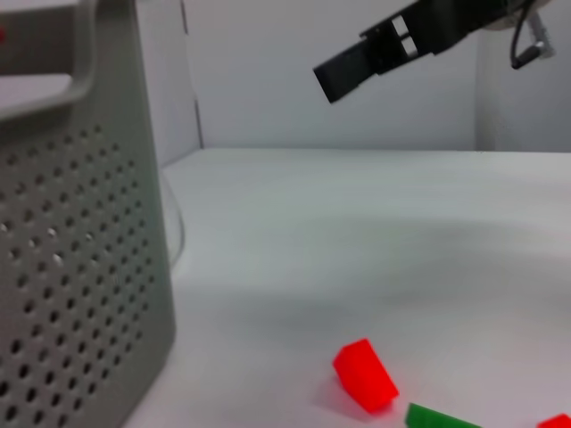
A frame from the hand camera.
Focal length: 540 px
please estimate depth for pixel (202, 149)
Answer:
83.1 centimeters.
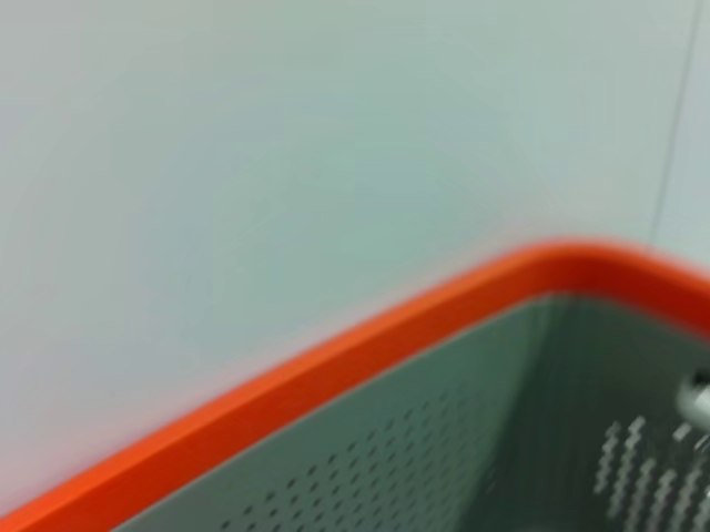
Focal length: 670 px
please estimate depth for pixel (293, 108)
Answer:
21.4 centimeters.
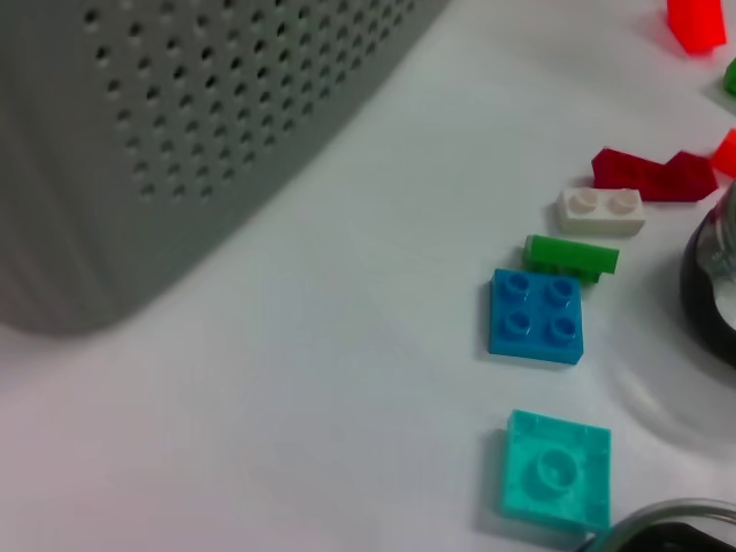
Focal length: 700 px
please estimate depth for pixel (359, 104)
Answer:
30.1 centimeters.
